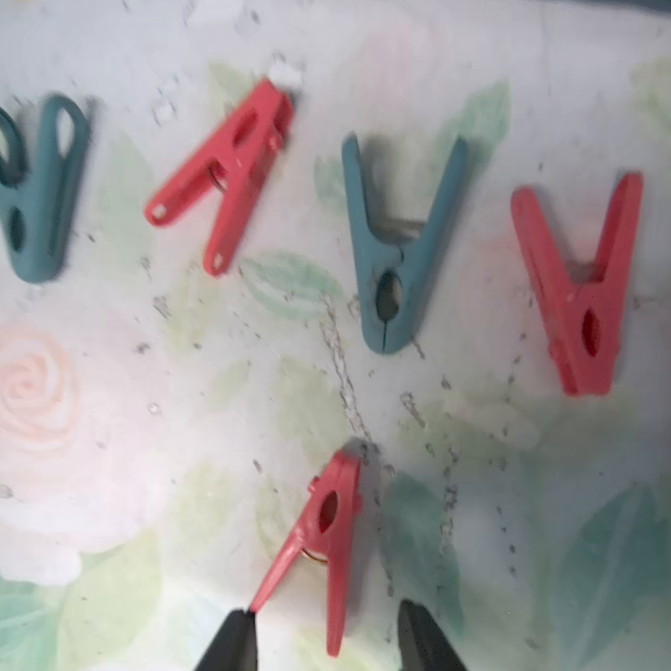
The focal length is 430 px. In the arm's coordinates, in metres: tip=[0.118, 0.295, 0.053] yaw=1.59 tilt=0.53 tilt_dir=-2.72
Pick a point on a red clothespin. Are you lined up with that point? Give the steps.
Red clothespin: at (327, 533)
Going straight down, the gripper lands at: (344, 561)
Error right in the picture ≈ -0.005 m
Error up in the picture ≈ 0.008 m
Picture right, in the arm's axes = (cos(yaw), sin(yaw)) = (cos(1.59), sin(1.59)) = (-0.019, 1.000)
Picture up, in the arm's axes = (-sin(yaw), cos(yaw)) = (-1.000, -0.019)
Move = error right * picture right + error up * picture up = -0.005 * (-0.019, 1.000) + 0.008 * (-1.000, -0.019) = (-0.008, -0.005) m
Goal = tip + move = (0.118, 0.295) + (-0.008, -0.005) = (0.110, 0.290) m
Length of the move = sqrt((-0.008)^2 + (-0.005)^2) = 0.009 m
Lined up (within 0.02 m)? 0.009 < 0.02, so yes
